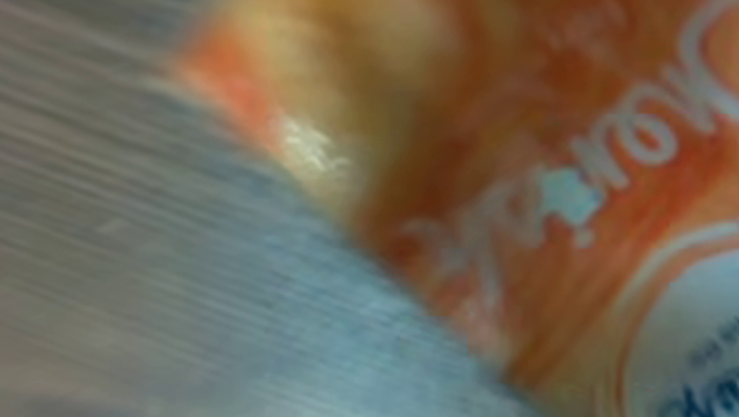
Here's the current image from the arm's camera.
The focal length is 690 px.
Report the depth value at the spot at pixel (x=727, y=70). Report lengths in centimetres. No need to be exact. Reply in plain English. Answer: Relative to the camera, the spot at pixel (x=727, y=70) sits at a depth of 8cm.
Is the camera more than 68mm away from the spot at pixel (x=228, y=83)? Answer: yes
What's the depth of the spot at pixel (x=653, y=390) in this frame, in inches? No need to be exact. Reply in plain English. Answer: The spot at pixel (x=653, y=390) is at a depth of 4in.
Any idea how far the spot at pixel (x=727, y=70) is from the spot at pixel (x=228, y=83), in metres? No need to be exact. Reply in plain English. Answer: The Euclidean distance from the spot at pixel (x=727, y=70) to the spot at pixel (x=228, y=83) measures 0.06m.
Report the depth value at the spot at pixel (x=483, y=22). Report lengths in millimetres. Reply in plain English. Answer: Seen from the camera, the spot at pixel (x=483, y=22) lies at a depth of 81mm.
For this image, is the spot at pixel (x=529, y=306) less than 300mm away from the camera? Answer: yes
